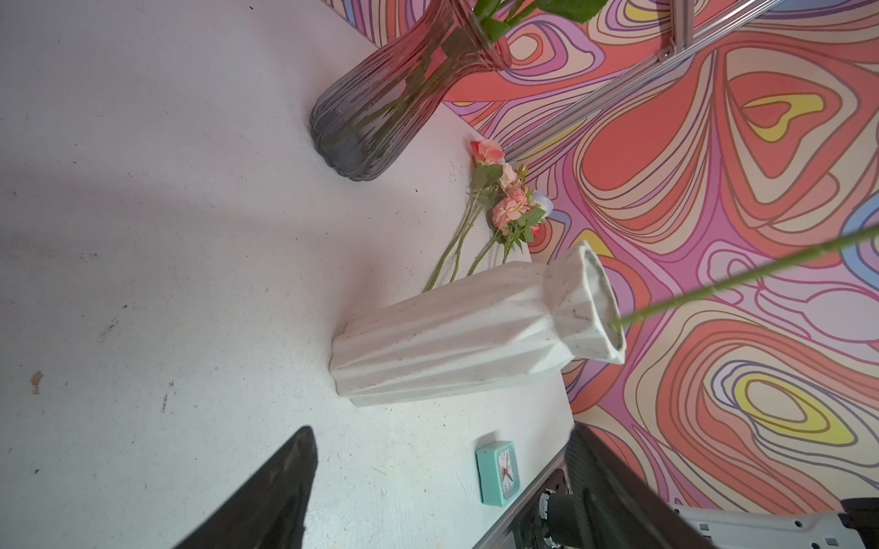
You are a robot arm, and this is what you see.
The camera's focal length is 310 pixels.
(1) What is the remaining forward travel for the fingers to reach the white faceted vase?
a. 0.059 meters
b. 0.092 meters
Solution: b
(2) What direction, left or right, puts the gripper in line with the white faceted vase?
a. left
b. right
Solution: b
